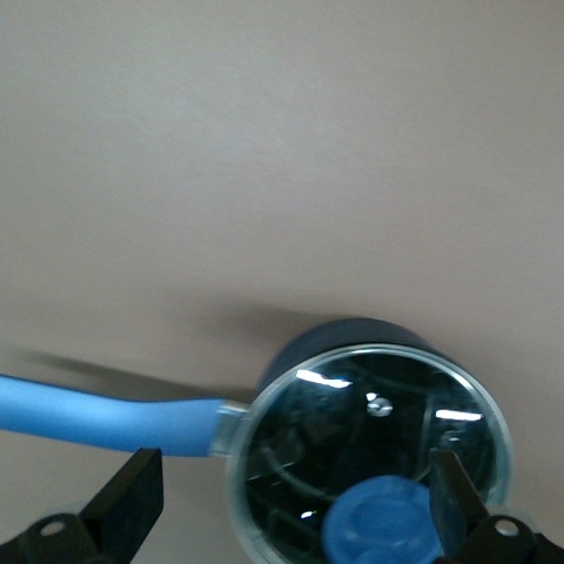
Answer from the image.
1. If the image is given a quarter turn clockwise, would the long straight blue handle at (x=78, y=411) end up below or above the round blue knob at (x=380, y=525)?
above
2. Going from the top of the image toward the bottom, which do you get to later: the long straight blue handle at (x=78, y=411) or the round blue knob at (x=380, y=525)?
the round blue knob
3. Scanning the photo from left to right, which object comes up first: the long straight blue handle at (x=78, y=411) or the round blue knob at (x=380, y=525)?
the long straight blue handle
